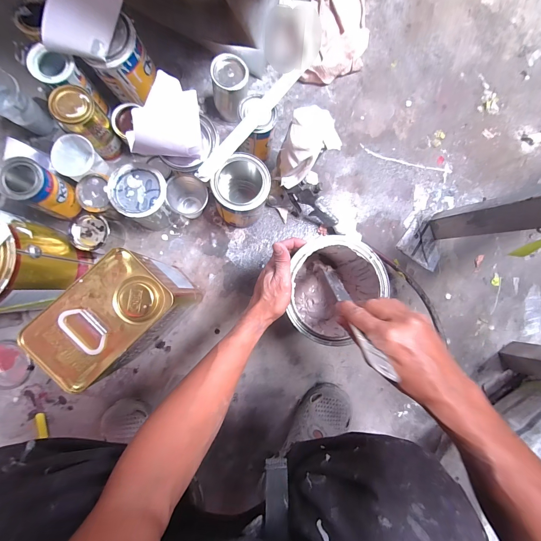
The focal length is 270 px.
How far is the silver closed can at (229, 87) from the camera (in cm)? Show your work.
Edges: (230, 53), (230, 122)
Physical span ≈ 14.8 cm
Span in pixels = 122 - 53 = 69 px
Depth = focal length · physical span / span in pixels = 270 · 14.8 / 69 = 57.9 cm
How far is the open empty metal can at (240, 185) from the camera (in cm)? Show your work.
Edges: (240, 152), (240, 228)
Physical span ≈ 15.2 cm
Span in pixels = 228 - 152 = 76 px
Depth = focal length · physical span / span in pixels = 270 · 15.2 / 76 = 54.0 cm
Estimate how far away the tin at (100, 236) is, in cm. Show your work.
Edges: (68, 229), (125, 240)
Physical span ≈ 11.8 cm
Span in pixels = √((125 - 68)² + (240 - 229)²) = 58 px
Depth = focal length · physical span / span in pixels = 270 · 11.8 / 58 = 54.9 cm
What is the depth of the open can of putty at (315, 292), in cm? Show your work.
Edges: (338, 234), (338, 346)
Physical span ≈ 21.2 cm
Span in pixels = 346 - 234 = 112 px
Depth = focal length · physical span / span in pixels = 270 · 21.2 / 112 = 51.1 cm
